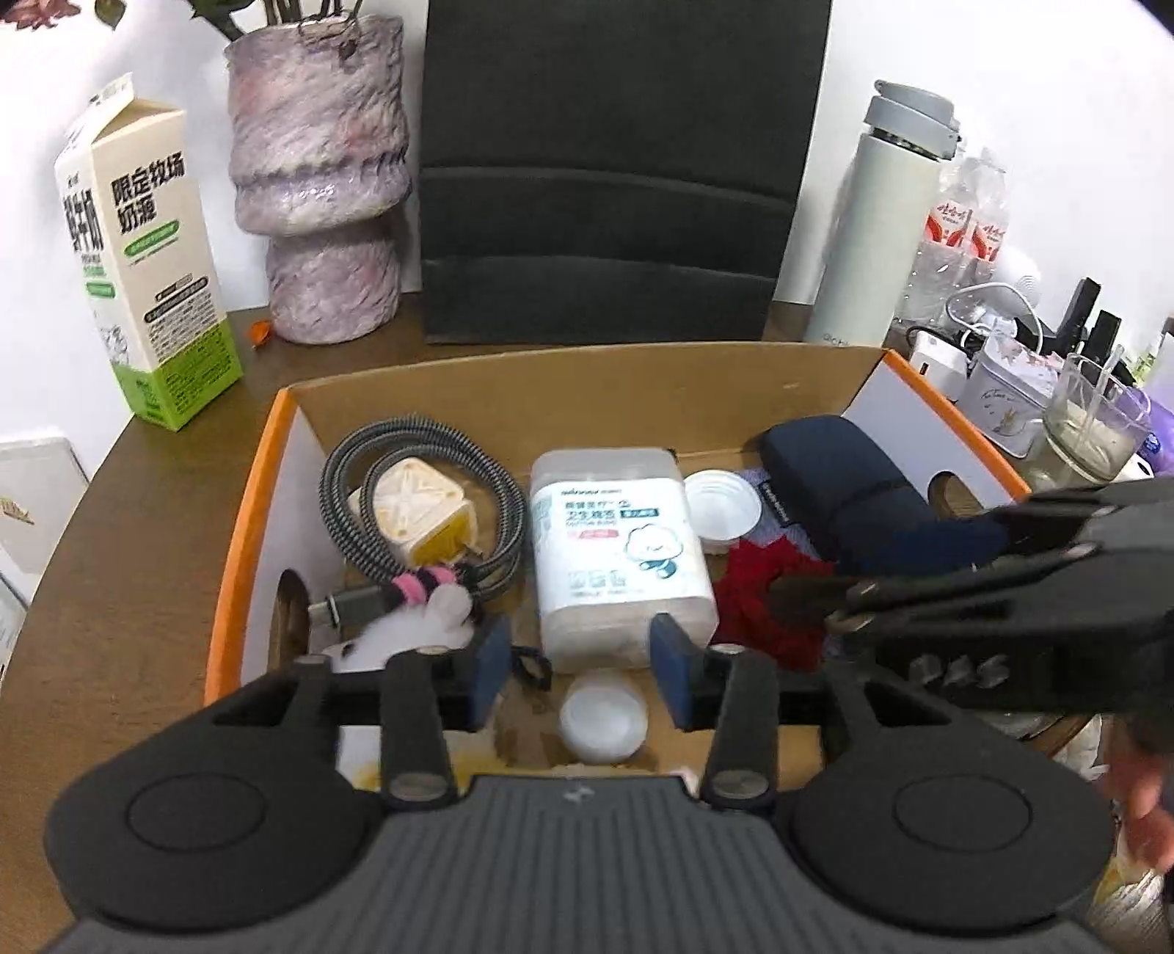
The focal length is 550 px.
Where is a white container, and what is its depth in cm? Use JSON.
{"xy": [617, 548], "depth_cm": 19.4}
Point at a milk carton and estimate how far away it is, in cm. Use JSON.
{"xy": [161, 289], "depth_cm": 23.6}
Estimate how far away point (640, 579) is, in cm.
18.7
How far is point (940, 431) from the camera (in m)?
0.24
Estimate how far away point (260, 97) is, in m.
0.22
